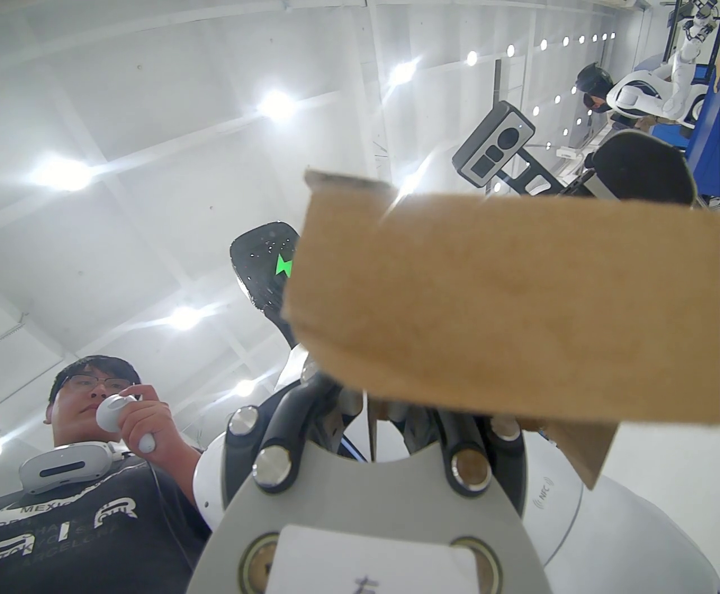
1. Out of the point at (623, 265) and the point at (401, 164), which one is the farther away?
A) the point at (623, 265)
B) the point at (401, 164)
B) the point at (401, 164)
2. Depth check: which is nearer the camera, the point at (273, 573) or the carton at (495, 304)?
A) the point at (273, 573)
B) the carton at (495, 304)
A) the point at (273, 573)
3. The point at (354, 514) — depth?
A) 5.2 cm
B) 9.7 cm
A) 5.2 cm
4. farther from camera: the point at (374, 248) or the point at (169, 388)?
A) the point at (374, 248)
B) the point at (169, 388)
B) the point at (169, 388)
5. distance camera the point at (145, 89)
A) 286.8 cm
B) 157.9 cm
A) 286.8 cm
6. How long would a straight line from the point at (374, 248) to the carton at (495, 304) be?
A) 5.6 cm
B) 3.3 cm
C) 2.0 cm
B) 3.3 cm
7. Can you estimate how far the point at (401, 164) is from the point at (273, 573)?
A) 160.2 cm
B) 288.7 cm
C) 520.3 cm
C) 520.3 cm
